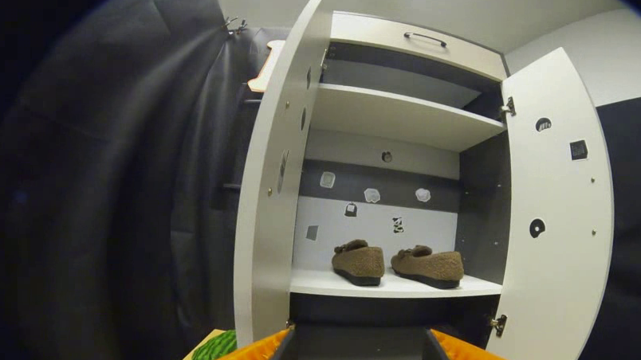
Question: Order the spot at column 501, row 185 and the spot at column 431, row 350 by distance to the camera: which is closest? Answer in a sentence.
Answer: The spot at column 431, row 350 sits closer.

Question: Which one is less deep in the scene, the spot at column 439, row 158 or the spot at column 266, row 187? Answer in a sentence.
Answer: The spot at column 266, row 187 is nearer.

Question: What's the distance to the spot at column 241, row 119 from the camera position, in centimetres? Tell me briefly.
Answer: 83 cm, roughly.

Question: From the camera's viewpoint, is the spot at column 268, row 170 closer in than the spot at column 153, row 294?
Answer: Yes

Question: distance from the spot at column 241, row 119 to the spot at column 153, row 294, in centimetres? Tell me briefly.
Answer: roughly 67 cm

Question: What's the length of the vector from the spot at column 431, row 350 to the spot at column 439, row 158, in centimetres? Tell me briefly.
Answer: Best guess: 70 cm.

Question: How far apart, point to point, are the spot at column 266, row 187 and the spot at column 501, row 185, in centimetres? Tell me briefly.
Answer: Straight line: 54 cm.

